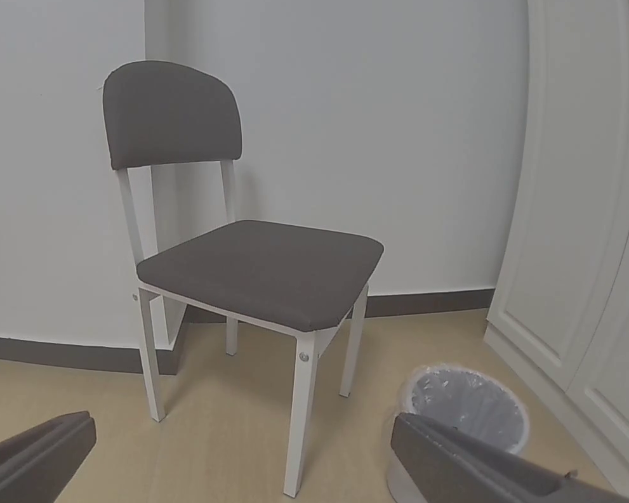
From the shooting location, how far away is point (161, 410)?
68.2cm

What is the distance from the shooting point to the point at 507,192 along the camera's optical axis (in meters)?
1.21

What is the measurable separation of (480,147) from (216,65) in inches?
36.73

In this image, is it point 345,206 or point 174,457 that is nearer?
point 174,457

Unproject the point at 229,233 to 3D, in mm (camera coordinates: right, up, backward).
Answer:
(-187, 42, -710)

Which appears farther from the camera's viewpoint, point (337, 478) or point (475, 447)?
point (337, 478)

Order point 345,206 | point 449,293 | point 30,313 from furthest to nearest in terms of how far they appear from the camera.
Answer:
point 449,293
point 345,206
point 30,313

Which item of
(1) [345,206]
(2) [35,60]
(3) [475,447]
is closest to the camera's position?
(3) [475,447]

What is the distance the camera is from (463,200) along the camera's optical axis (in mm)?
1182

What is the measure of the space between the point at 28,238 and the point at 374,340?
43.55 inches

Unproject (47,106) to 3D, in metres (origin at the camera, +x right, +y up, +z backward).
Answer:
(-0.590, 0.344, -0.550)

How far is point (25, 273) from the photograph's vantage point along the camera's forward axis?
66.6 cm

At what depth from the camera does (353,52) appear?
0.93 m

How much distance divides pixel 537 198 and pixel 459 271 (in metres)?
0.46

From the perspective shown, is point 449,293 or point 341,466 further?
point 449,293

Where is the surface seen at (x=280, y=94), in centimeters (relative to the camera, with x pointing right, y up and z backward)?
(-8.8, 47.1, -92.5)

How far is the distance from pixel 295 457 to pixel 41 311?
788 millimetres

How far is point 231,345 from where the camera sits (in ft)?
3.17

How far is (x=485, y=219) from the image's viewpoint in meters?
1.23

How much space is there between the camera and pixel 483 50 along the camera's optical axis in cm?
100.2

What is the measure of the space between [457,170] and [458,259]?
338mm

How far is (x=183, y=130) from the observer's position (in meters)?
0.58

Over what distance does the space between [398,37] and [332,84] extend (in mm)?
273
